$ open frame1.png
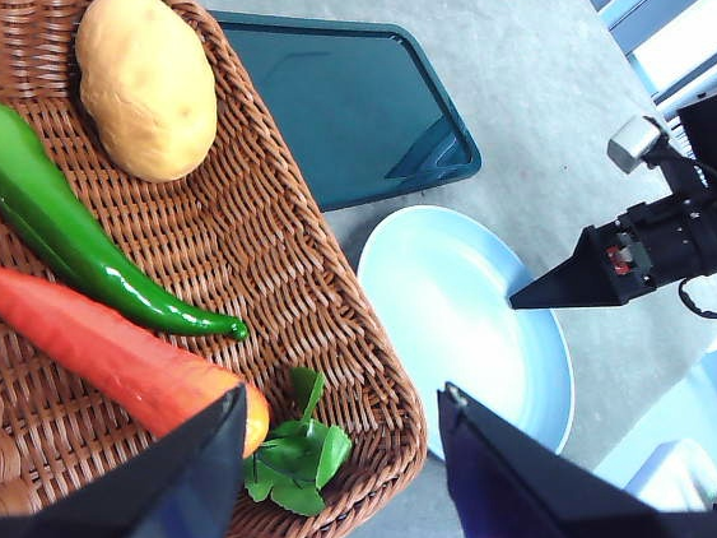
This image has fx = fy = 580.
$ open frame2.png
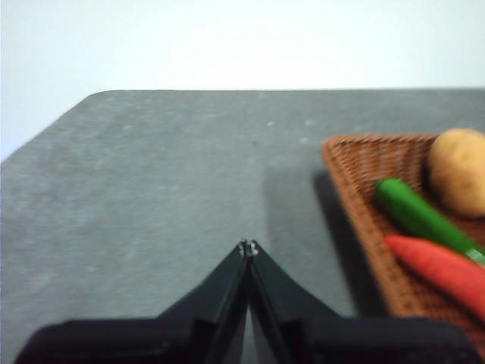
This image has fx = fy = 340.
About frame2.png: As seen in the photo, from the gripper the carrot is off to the right.
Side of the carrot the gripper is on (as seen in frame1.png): right
